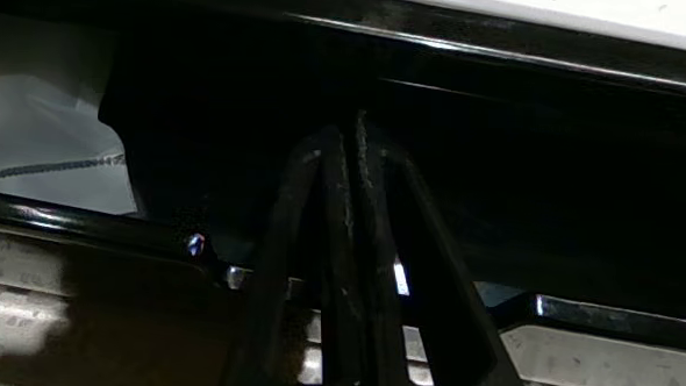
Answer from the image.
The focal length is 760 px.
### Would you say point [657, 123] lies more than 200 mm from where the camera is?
No

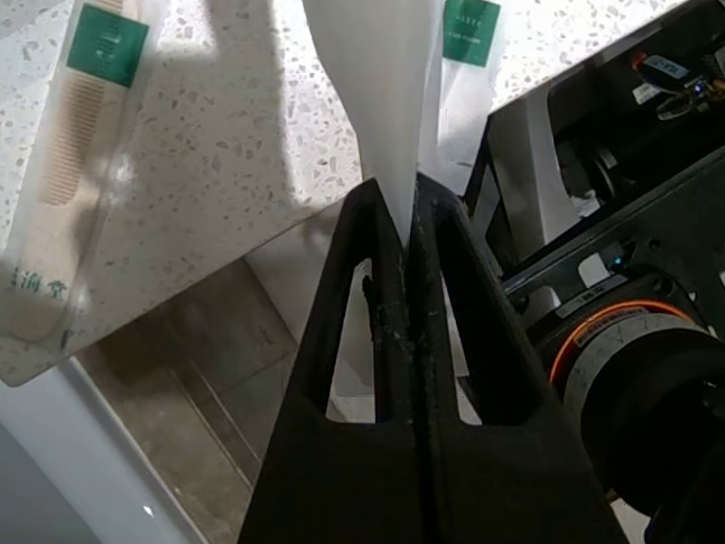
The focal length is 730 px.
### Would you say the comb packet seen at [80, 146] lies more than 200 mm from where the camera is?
Yes

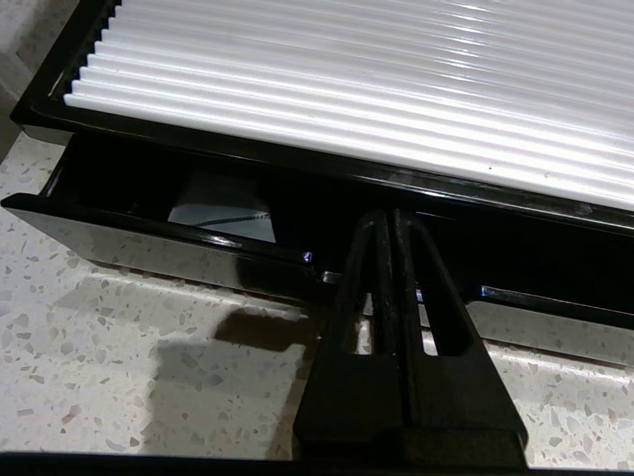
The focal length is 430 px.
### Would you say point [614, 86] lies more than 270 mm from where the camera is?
No

